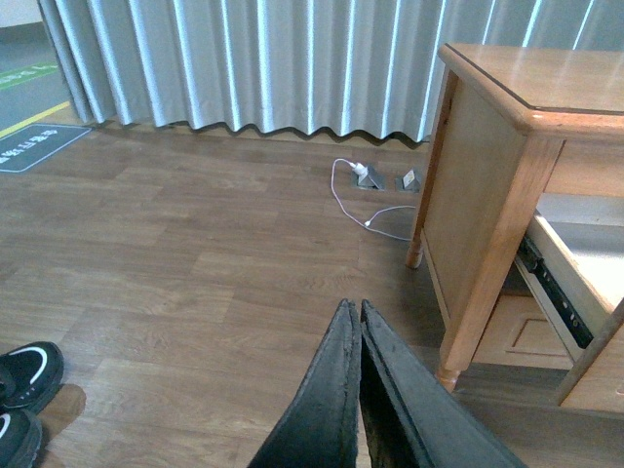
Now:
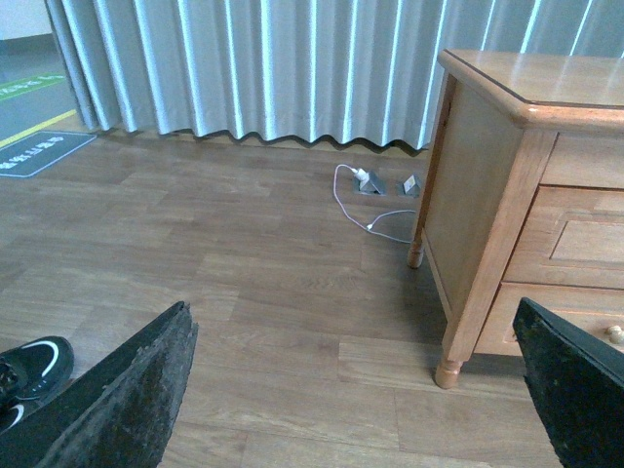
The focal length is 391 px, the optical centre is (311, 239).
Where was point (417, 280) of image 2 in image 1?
[416, 280]
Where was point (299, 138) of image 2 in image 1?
[297, 130]
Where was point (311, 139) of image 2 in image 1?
[309, 131]
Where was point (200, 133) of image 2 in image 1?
[196, 125]
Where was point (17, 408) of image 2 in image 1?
[3, 417]
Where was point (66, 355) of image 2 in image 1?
[56, 361]
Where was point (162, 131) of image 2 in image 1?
[157, 123]
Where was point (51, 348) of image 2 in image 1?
[39, 354]
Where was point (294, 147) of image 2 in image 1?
[292, 140]
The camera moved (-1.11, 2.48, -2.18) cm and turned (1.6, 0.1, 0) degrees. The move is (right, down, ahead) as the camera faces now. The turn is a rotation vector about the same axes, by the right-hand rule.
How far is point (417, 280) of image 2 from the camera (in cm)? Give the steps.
Same point in image 1: (416, 280)
Lens distortion: small
With the camera's turn undone = (416, 280) rotated by (-1.6, -0.1, 0) degrees = (416, 291)
Disparity in y = 291 - 280 = 11 px
Pixels from centre = 291 - 239 = 52 px
Depth = (focal length * move down - pixels from centre * move ahead) / disparity = (391 * 2.48 - 52 * (-2.18)) / 11 = (969.68 - (-113.36)) / 11 = 1083.04 / 11 = 98.5 cm
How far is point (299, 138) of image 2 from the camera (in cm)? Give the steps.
Same point in image 1: (297, 130)
Lens distortion: small
With the camera's turn undone = (297, 130) rotated by (-1.6, -0.1, 0) degrees = (296, 142)
Disparity in y = 142 - 138 = 4 px, too small to triangulate
Depth by eye ≈ 181.4 cm
